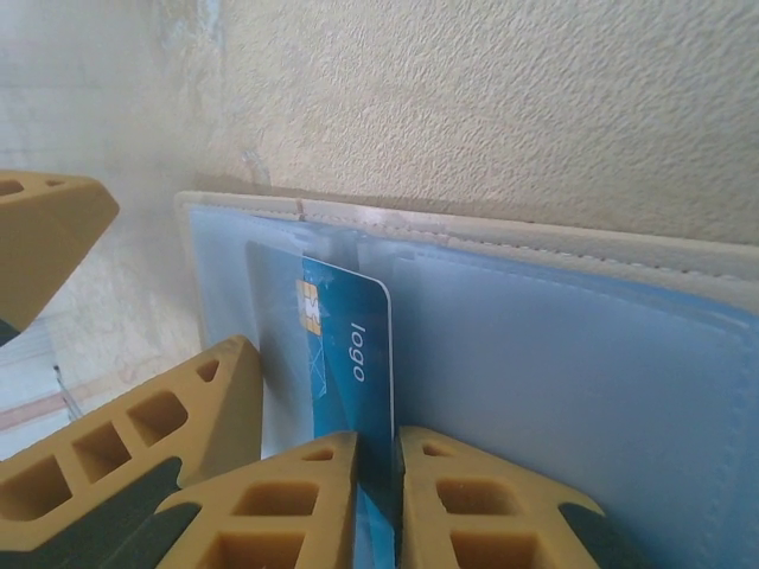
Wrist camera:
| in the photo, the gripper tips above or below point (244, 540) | above |
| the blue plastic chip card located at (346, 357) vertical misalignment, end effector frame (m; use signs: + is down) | -0.016 |
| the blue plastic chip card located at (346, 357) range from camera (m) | 0.095 |
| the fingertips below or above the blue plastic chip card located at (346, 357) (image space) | below |
